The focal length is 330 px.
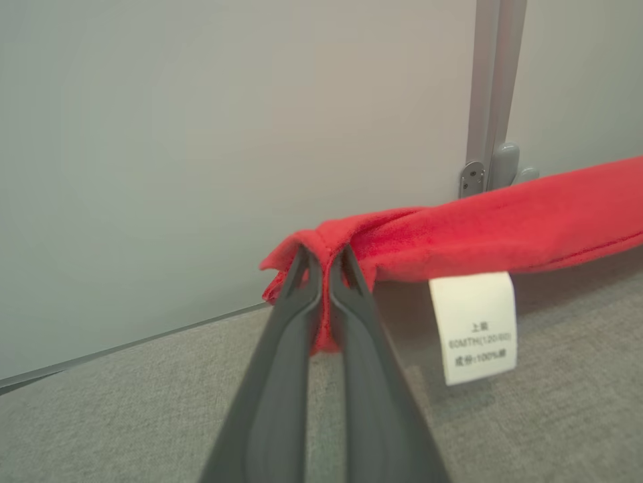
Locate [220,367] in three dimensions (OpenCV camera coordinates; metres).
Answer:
(-0.048, 0.060, 0.157)

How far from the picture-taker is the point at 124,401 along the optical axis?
0.494 feet

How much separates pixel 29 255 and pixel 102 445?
32.7 centimetres

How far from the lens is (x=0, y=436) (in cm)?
14.8

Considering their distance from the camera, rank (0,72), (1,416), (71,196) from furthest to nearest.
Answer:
1. (71,196)
2. (0,72)
3. (1,416)

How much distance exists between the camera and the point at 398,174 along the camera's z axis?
455mm

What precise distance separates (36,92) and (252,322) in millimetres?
312

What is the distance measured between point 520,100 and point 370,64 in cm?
22.5

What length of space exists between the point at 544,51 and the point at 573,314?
41.1 centimetres

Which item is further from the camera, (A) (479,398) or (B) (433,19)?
(B) (433,19)

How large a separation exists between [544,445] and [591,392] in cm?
2.9

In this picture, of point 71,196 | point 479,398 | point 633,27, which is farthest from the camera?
point 633,27

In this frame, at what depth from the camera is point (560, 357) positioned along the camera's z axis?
12.8cm

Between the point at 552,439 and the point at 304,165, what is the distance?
0.357m

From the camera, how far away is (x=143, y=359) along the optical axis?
0.558ft

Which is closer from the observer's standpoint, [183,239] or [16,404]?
[16,404]

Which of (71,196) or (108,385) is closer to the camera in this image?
(108,385)

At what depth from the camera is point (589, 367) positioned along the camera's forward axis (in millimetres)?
122

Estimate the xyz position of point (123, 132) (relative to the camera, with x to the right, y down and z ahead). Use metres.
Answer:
(-0.200, -0.110, 0.318)

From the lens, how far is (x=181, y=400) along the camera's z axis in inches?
5.74

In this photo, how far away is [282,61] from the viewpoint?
0.343m

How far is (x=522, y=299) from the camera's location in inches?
6.08

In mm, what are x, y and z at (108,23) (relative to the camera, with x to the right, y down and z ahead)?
(-189, -195, 272)
